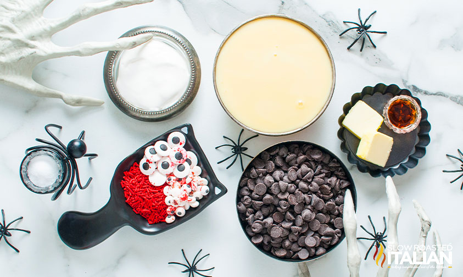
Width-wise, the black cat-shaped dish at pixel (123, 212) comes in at 73 millimetres.
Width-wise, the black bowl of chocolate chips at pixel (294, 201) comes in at 115 millimetres.
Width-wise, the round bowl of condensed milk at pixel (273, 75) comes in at 115 millimetres.
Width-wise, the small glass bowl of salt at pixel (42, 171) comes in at 42 millimetres.
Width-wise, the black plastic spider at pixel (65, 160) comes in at 69 millimetres.
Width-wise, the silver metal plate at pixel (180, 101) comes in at 95 millimetres.
